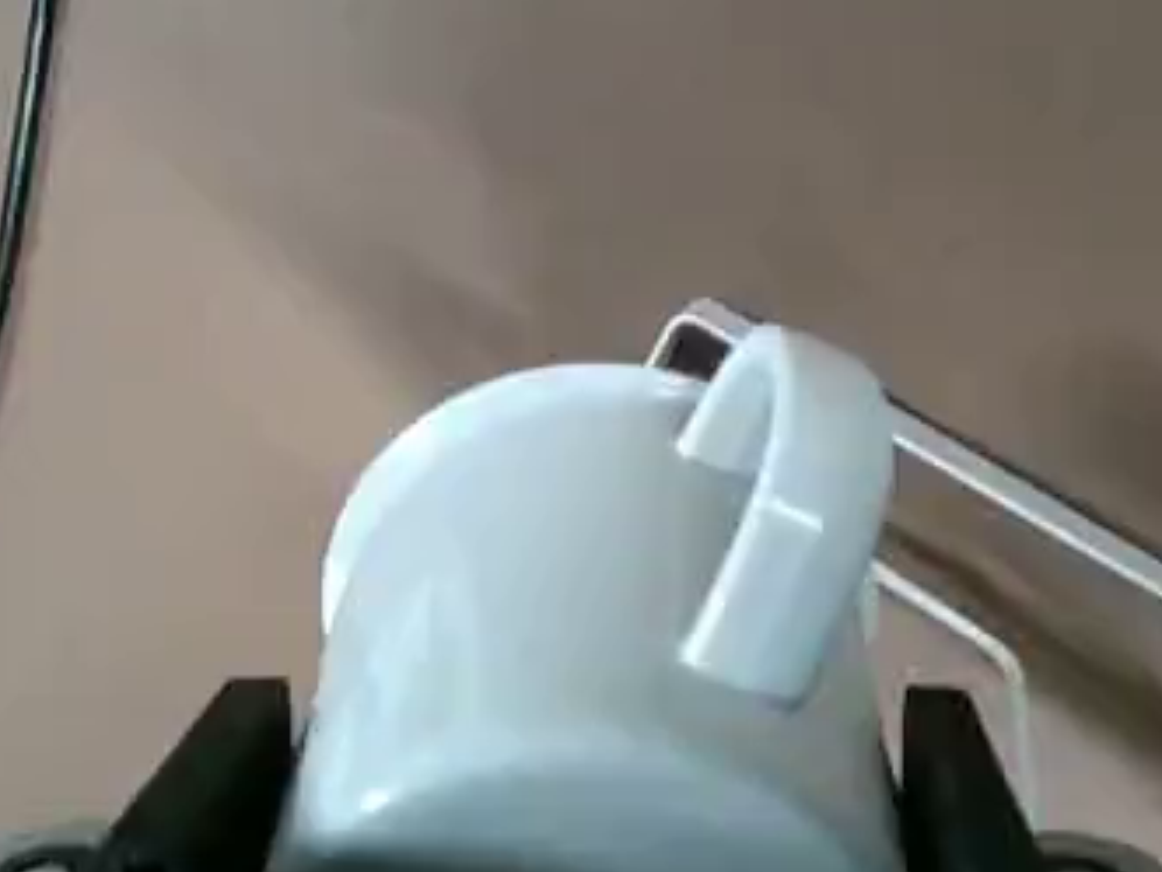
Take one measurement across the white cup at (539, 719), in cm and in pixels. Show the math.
Actual size ≈ 5.6 cm
Edges: (313, 719), (876, 719)
Size in the image = 876 - 313 = 563 px
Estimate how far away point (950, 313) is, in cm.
27.2
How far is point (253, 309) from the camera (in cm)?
31.8
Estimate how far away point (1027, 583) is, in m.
0.278
